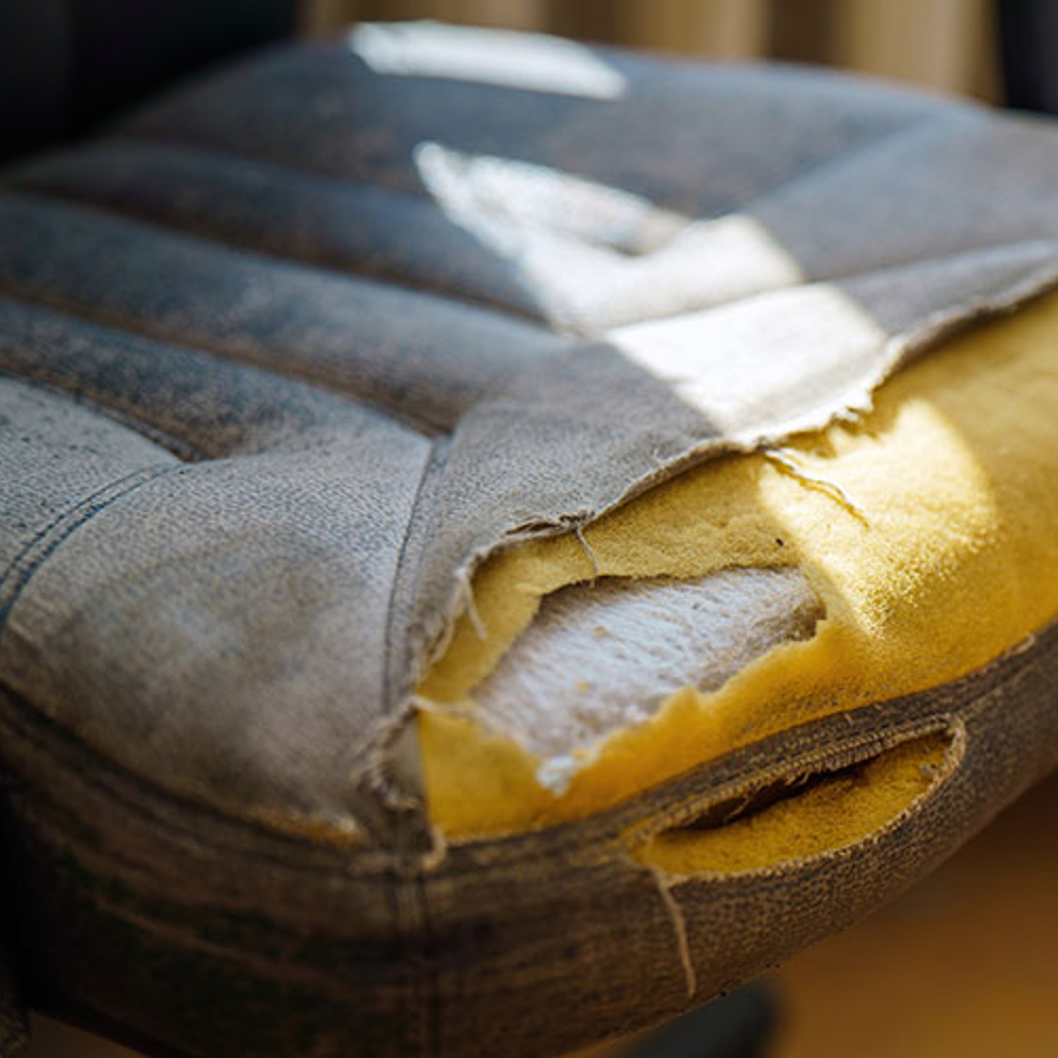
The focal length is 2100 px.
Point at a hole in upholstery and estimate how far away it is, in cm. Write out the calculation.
Pixel: (633, 652)
Edges: (481, 712), (807, 585)
Size in the image = sqrt((807 - 481)^2 + (712 - 585)^2) = 350 px
Actual size ≈ 10.6 cm
Distance from the camera = focal length * actual size / size in the image = 2100 * 10.6 / 350 = 63.6 cm
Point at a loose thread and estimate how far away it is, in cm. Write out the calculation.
Pixel: (676, 927)
Edges: (650, 864), (697, 993)
Size in the image = sqrt((697 - 650)^2 + (993 - 864)^2) = 137 px
Actual size ≈ 4.0 cm
Distance from the camera = focal length * actual size / size in the image = 2100 * 4.0 / 137 = 61.3 cm
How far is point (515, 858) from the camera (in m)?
0.585
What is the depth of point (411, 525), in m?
0.669
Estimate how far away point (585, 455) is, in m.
0.700
